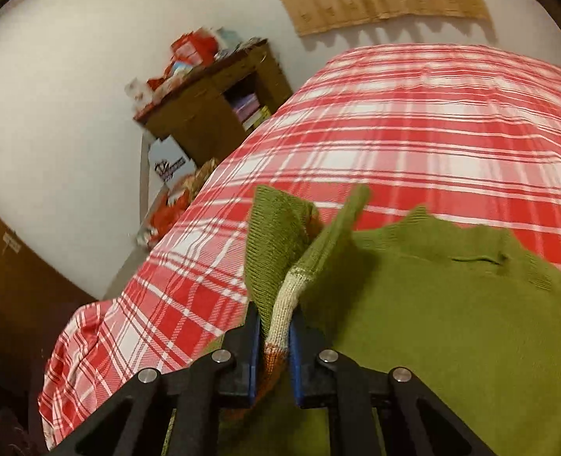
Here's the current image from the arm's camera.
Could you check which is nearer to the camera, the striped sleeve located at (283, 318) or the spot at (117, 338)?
the striped sleeve located at (283, 318)
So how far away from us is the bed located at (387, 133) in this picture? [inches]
around 11.9in
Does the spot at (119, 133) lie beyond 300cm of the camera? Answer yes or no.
no
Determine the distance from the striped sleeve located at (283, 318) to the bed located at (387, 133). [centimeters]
around 30.9cm
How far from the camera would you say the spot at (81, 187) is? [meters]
around 1.168m
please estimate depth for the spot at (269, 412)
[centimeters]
around 12.4cm
